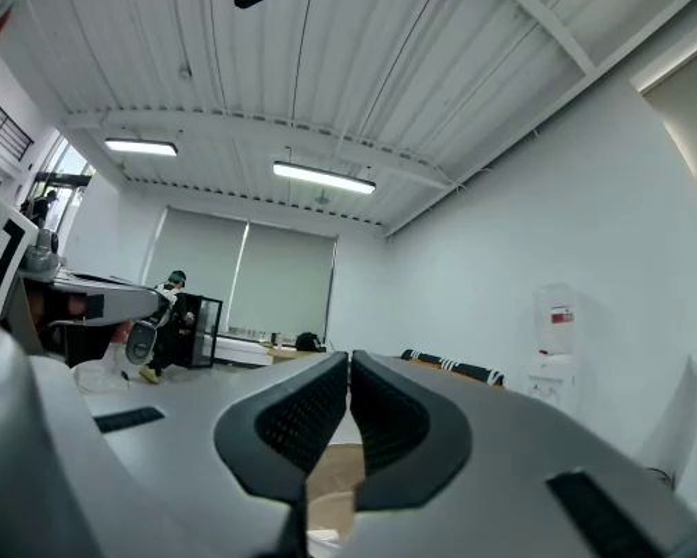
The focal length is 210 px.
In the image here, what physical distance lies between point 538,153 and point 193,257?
508.0 cm

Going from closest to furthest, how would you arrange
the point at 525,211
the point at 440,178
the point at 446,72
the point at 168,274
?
the point at 446,72 → the point at 525,211 → the point at 440,178 → the point at 168,274

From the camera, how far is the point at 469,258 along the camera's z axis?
2164 mm

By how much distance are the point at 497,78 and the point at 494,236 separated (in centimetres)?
146.9

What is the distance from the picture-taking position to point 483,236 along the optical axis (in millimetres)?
1984

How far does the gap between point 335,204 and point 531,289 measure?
3026 mm

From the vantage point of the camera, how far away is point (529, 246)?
146.7cm

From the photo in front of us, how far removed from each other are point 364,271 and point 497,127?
10.048ft

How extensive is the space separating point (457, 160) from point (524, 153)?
777 mm

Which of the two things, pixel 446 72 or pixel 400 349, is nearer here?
pixel 446 72

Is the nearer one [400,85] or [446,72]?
[446,72]

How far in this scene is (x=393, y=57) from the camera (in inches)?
40.71

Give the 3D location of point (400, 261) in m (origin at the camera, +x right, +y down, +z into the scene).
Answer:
(0.929, -0.300, 3.676)

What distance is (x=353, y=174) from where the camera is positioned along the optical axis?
101.18 inches

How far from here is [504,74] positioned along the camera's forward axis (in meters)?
0.94

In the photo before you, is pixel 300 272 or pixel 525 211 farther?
pixel 300 272

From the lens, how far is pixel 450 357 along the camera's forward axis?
7.402 feet

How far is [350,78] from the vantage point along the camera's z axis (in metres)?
1.26

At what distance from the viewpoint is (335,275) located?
384.0 centimetres

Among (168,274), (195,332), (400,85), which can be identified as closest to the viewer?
(400,85)

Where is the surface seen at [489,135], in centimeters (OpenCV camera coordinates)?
(146.2, -143.3, 159.6)

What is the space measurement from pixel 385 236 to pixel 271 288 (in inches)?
93.56

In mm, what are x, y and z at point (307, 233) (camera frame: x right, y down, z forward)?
(-786, -851, 3900)
